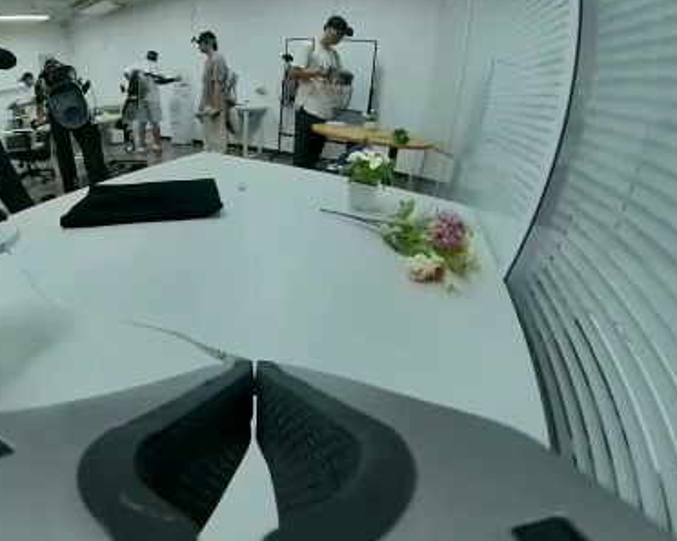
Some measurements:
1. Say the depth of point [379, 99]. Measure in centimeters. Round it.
322
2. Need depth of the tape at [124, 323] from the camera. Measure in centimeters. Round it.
26
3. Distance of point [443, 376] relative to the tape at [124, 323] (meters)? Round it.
0.37
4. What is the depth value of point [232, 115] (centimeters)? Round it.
276
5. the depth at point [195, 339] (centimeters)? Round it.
27
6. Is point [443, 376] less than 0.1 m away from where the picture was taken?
No.
